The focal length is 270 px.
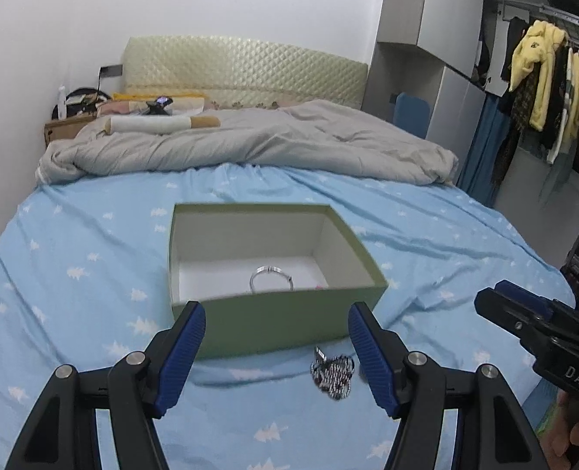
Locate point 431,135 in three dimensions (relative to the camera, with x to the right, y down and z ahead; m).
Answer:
(1.145, -0.790, 1.824)

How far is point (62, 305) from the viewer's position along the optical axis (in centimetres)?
27.4

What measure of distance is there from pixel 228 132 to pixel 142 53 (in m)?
1.226

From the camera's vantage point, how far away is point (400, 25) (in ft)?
4.522

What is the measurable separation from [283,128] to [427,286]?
651 mm

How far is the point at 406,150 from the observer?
40.84 inches

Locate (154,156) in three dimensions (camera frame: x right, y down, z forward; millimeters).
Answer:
(-368, -216, 643)

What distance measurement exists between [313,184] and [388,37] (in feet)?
5.662

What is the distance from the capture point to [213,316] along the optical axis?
0.242m

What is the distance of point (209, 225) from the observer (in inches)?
15.09

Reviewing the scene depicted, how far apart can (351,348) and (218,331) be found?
0.183m

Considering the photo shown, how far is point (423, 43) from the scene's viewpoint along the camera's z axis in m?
1.325

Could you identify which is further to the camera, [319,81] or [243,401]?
[319,81]

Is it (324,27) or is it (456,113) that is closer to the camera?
(324,27)

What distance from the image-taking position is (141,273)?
1.209 ft

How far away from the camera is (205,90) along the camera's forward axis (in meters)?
1.530

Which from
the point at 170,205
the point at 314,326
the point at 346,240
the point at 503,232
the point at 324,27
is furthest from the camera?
the point at 324,27

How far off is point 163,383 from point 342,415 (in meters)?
0.264

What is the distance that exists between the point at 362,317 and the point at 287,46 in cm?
196.2

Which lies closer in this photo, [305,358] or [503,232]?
[305,358]

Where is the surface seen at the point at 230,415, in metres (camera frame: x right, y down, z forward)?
(-0.060, 0.193, 0.233)

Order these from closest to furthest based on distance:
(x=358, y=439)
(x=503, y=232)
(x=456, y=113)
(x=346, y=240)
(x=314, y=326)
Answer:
(x=358, y=439) < (x=314, y=326) < (x=346, y=240) < (x=503, y=232) < (x=456, y=113)

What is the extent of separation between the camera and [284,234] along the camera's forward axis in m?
0.438
